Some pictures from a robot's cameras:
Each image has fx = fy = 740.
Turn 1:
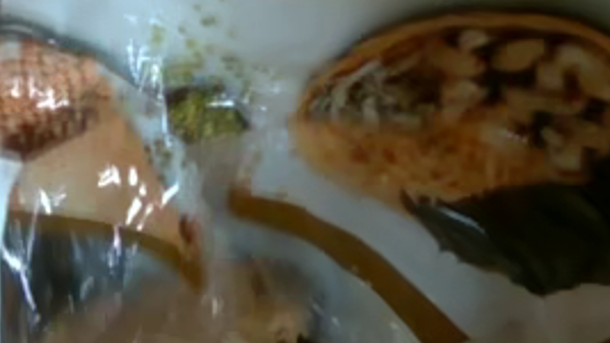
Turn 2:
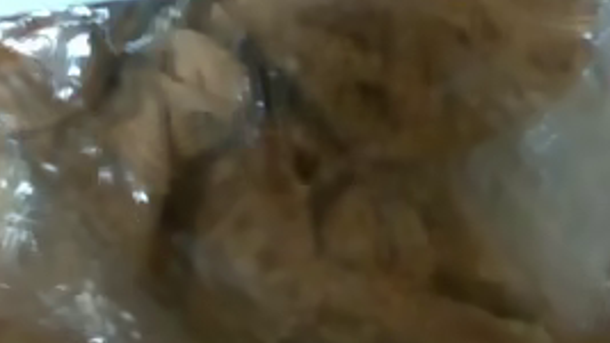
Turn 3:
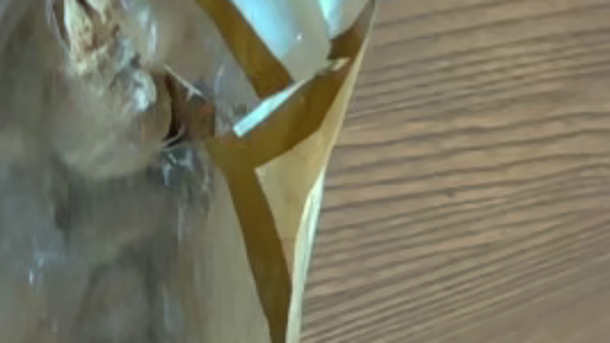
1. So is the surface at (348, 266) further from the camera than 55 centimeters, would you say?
no
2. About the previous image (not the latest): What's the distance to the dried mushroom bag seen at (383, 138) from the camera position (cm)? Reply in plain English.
The dried mushroom bag seen at (383, 138) sits about 9.6 centimeters away.
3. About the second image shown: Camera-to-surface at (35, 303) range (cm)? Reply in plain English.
The surface at (35, 303) sits about 10.1 centimeters away.
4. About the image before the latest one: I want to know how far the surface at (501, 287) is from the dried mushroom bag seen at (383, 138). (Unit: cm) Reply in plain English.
2.6 centimeters
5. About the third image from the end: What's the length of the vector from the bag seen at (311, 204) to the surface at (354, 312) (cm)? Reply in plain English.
I'd say 1.4 centimeters.
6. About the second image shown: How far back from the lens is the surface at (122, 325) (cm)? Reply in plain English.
Roughly 10.1 centimeters from the viewpoint.
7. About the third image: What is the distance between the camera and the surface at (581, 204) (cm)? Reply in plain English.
Depth: 41.5 centimeters.
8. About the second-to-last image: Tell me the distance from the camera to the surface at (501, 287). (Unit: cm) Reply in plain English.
About 10.1 centimeters from the camera.
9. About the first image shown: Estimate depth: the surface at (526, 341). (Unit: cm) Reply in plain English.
The surface at (526, 341) sits about 8.6 centimeters away.
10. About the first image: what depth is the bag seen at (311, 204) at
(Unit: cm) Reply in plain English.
Roughly 8.8 centimeters.
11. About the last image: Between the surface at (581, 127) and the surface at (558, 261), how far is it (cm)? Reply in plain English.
roughly 7.5 centimeters
